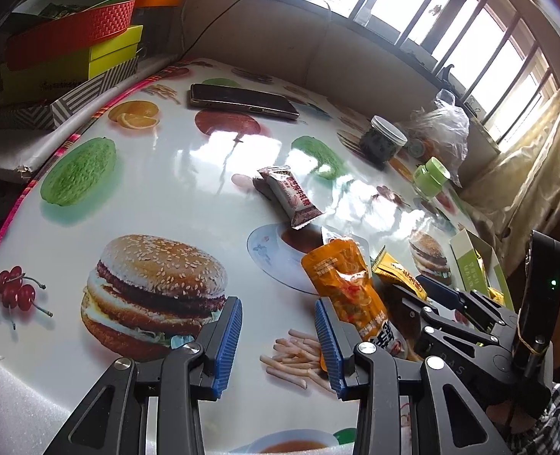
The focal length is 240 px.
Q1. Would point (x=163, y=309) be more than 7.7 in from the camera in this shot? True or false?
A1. false

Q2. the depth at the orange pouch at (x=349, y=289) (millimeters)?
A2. about 157 mm

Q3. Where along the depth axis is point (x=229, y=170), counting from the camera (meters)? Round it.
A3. about 0.21 m

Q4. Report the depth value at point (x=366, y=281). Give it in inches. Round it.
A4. about 7 in

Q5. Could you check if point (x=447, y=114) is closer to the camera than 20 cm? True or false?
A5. false

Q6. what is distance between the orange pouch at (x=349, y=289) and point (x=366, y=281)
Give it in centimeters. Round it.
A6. about 2 cm

